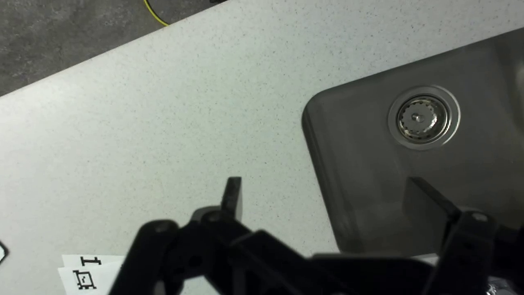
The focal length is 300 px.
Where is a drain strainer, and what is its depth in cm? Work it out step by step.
Position in the image: (424, 112)
Endpoints: (423, 86), (423, 149)
Apparent span = 149 - 86 = 63 px
Actual span ≈ 11.3 cm
Distance = focal length × actual span / apparent span = 300 × 11.3 / 63 = 53.8 cm
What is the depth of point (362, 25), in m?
0.373
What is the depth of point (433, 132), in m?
0.543
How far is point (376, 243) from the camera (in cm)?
57.0
